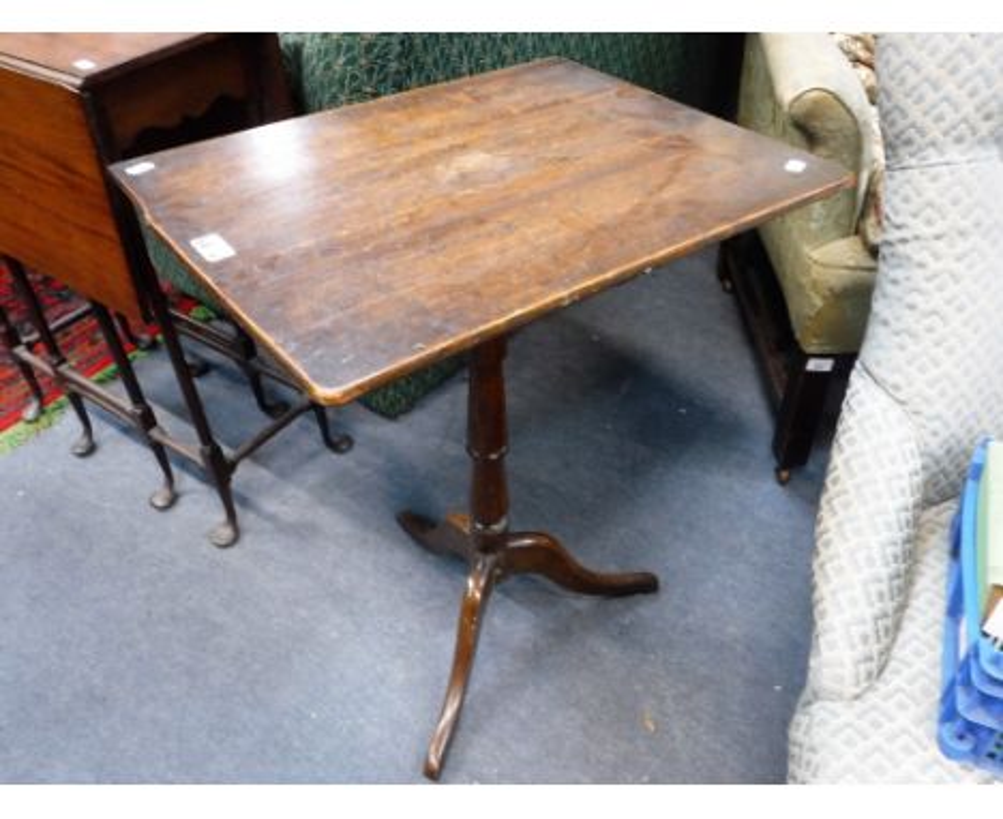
(1) Can I get the width of the oak tripod table? Answer in a sentence.
Solution: The oak tripod table is approximately 0.67 metres in width.
(2) Tell me how far into the scene the oak tripod table sits, measured from the camera. Answer in a sentence.
Solution: The camera is separated from the oak tripod table by 1.21 metres.
(3) Please tell me the depth of the floral upholstered armchair seen at (817, 232) as seen from the camera. Answer in a sentence.
Solution: In this image, the depth of the floral upholstered armchair seen at (817, 232) is roughly 1.71 metres.
